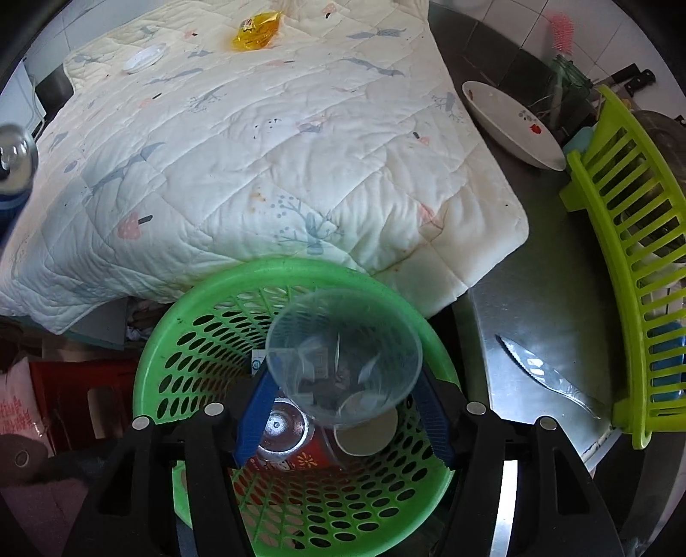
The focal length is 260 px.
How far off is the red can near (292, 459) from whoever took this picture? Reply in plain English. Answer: That's 24cm.
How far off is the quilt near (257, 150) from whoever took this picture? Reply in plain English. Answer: That's 18cm.
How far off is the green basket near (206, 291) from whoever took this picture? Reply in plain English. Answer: That's 19cm.
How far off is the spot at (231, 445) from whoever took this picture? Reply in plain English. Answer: That's 6cm.
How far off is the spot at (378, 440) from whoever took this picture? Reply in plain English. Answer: That's 25cm.
